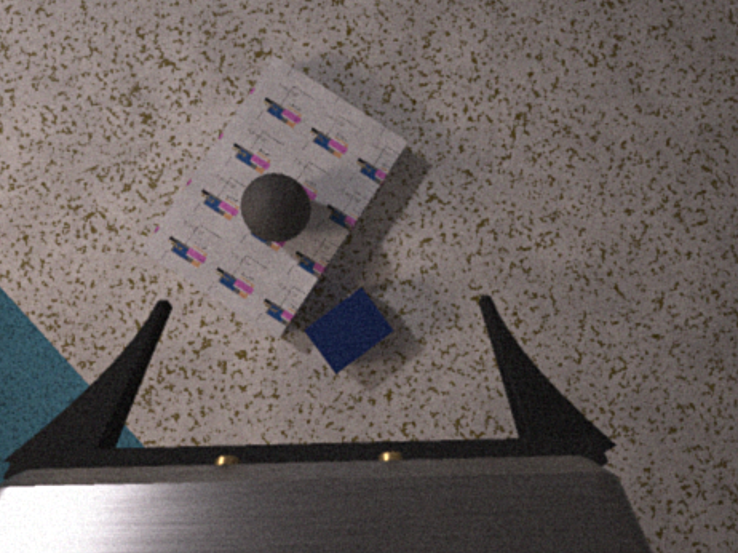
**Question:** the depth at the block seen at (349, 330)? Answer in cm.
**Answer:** 31.5

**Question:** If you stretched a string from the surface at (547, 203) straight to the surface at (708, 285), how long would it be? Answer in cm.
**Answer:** 17.8

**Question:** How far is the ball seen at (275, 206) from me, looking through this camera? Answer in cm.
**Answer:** 26.4

